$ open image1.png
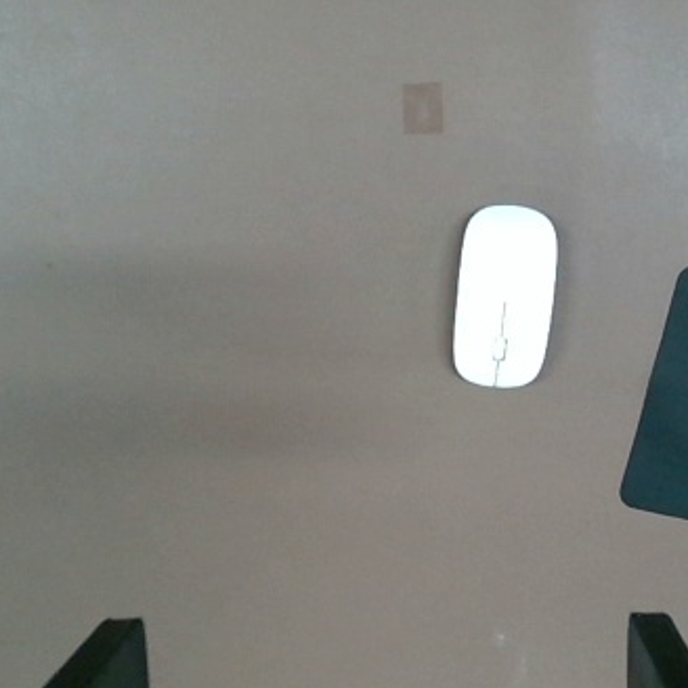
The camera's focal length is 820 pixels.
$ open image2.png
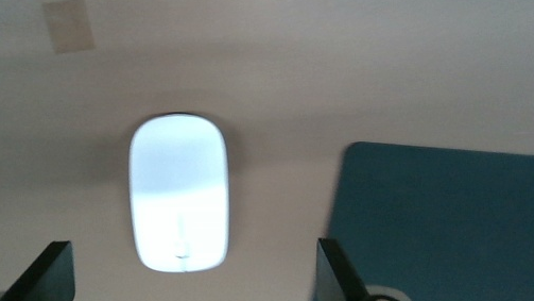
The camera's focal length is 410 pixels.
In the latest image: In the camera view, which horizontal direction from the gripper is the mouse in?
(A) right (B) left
B
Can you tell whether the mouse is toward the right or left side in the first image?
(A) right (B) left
A
